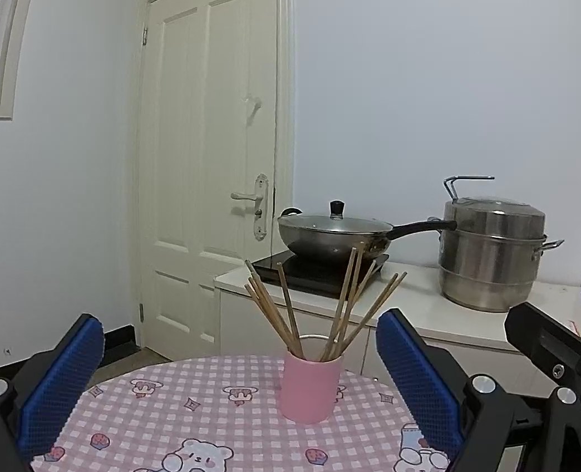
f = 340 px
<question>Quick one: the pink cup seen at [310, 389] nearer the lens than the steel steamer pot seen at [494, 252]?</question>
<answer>Yes.</answer>
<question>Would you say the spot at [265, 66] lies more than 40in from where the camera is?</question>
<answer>Yes.</answer>
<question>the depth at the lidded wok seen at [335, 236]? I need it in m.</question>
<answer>Estimated at 0.784m.</answer>
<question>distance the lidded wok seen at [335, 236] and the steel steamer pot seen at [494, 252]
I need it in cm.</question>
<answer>36.7cm or so.</answer>
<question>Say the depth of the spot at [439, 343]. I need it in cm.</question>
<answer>I'd say 58.8cm.</answer>
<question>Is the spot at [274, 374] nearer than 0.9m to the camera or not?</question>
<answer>Yes.</answer>
